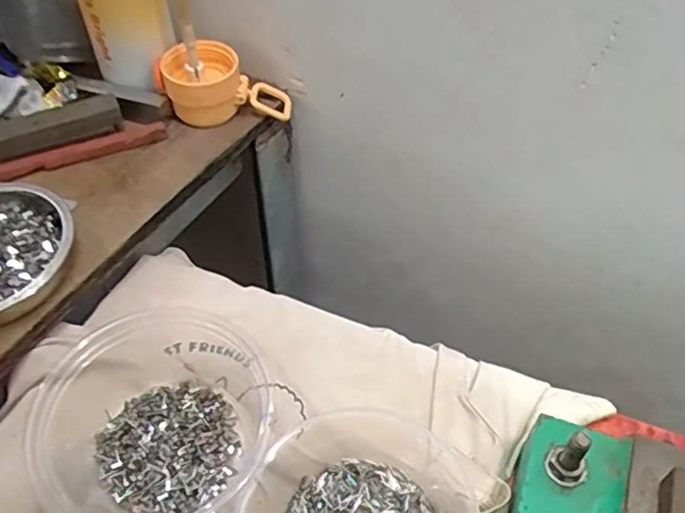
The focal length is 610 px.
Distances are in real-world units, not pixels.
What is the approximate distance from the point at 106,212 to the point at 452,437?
0.318m

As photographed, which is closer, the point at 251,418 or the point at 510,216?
the point at 251,418

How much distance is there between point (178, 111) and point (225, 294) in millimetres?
178

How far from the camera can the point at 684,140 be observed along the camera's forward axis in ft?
1.374

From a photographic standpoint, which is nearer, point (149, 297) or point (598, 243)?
point (149, 297)

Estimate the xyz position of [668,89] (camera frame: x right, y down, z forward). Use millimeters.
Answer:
(212, -109, 397)

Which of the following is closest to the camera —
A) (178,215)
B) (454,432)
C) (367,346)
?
(454,432)

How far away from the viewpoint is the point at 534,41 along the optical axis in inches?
16.55

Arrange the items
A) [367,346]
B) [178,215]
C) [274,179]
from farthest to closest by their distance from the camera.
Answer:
[274,179]
[178,215]
[367,346]

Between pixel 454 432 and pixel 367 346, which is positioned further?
pixel 367 346

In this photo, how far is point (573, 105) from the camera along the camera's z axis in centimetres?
44.0

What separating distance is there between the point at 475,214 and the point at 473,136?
0.080 metres

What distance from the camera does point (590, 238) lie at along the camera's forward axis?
1.711ft

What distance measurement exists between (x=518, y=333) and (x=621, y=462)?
32.3 cm

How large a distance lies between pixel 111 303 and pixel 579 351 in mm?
455

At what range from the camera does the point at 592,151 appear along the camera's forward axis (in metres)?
0.464

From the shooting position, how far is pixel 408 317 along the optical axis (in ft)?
2.367

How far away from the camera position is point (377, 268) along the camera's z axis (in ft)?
2.299

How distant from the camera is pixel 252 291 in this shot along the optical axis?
1.573ft

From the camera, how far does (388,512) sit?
34.0 cm

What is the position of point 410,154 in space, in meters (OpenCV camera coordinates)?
(0.065, -0.097, 0.582)

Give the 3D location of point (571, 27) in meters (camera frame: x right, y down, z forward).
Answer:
(0.150, -0.150, 0.398)

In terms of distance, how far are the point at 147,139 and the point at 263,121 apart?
0.339 feet
